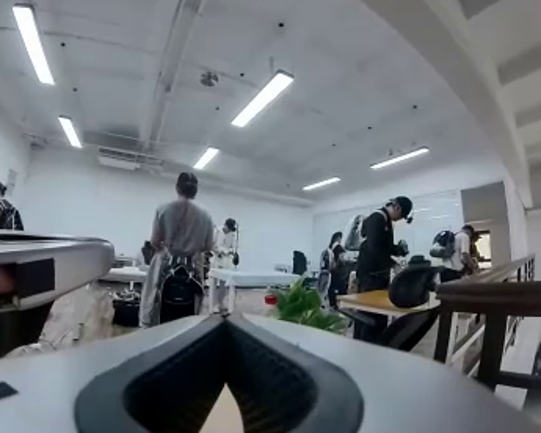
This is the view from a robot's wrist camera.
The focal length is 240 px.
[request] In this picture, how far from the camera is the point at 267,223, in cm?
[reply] 645.8 cm.
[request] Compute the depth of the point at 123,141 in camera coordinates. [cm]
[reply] 442.1 cm.
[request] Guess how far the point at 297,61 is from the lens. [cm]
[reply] 303.4 cm.
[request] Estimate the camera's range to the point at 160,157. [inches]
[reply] 202.5 in.
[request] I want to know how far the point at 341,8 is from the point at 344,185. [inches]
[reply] 191.1 in.
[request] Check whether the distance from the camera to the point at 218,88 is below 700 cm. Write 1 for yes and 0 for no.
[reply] 1
